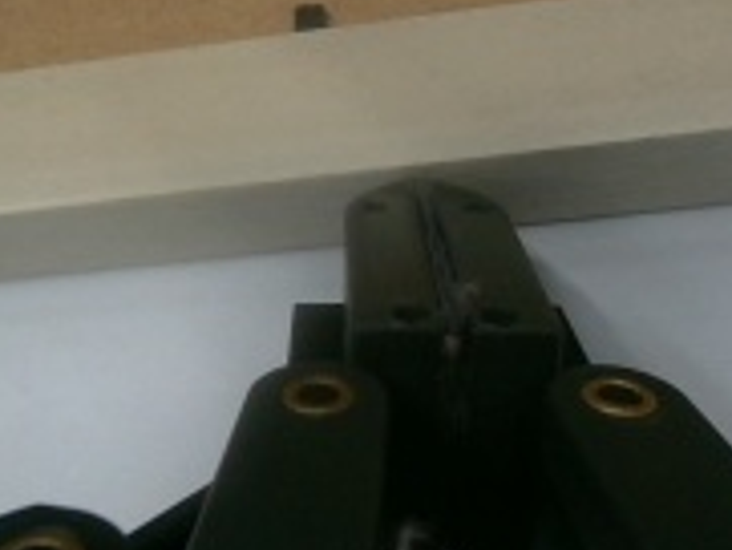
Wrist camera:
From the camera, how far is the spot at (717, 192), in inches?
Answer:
4.9
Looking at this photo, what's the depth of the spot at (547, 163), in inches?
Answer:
4.4
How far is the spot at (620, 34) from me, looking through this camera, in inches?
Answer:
4.8
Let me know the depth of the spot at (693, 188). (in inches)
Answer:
4.8
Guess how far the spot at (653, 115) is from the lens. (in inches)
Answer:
4.3
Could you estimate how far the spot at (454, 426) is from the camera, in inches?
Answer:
3.2
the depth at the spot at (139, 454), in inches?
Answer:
4.7
